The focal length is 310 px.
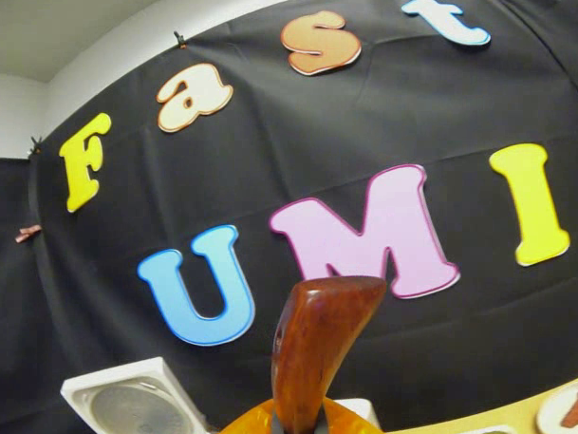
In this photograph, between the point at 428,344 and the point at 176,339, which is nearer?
the point at 428,344

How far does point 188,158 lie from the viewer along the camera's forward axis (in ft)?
2.642

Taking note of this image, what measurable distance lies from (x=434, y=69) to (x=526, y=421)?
3.102 ft

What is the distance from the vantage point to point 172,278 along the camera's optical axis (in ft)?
2.460

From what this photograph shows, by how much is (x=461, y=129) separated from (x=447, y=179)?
15.2cm

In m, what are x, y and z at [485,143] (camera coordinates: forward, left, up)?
(0.587, -0.451, 0.213)

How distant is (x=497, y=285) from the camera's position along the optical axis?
537 mm

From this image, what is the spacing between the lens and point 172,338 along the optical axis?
74.3 cm

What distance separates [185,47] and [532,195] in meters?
1.159

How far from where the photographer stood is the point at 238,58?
2.741 feet

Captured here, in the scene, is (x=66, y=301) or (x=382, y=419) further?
(x=66, y=301)

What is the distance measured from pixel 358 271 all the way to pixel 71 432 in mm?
1296

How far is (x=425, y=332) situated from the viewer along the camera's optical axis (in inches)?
22.49

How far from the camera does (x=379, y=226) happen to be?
63.0 cm

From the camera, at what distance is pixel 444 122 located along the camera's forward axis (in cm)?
62.0

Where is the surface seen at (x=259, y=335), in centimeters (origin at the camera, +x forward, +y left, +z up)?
(69.0, 7.4, -32.8)

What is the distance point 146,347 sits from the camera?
2.449ft

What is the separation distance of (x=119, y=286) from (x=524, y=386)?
1.170 meters

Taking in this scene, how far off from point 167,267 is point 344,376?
0.552m

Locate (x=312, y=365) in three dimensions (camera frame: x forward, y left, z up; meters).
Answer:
(0.089, -0.008, -0.055)
